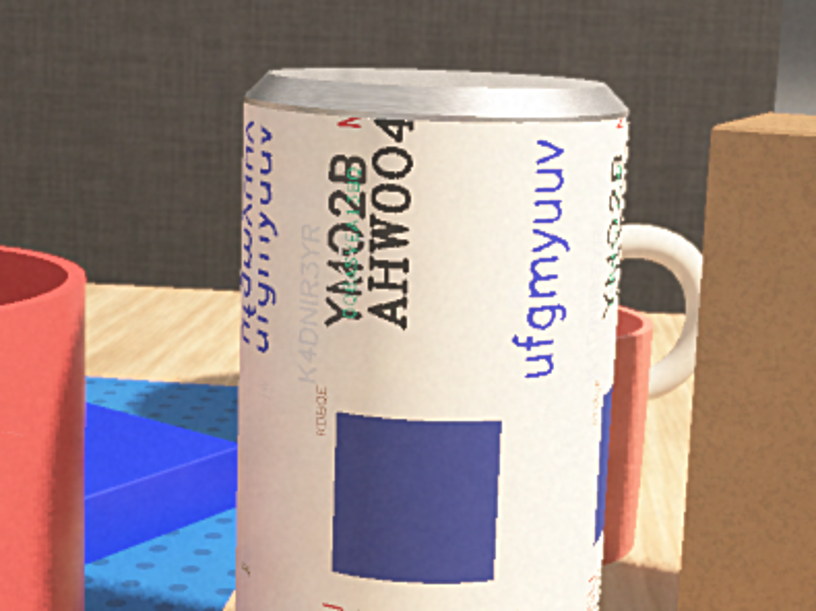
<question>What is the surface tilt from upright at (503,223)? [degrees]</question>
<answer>0°</answer>
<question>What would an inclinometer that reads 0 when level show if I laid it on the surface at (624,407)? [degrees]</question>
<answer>89°</answer>
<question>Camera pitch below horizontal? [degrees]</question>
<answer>12°</answer>
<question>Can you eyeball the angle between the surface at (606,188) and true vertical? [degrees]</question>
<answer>0°</answer>
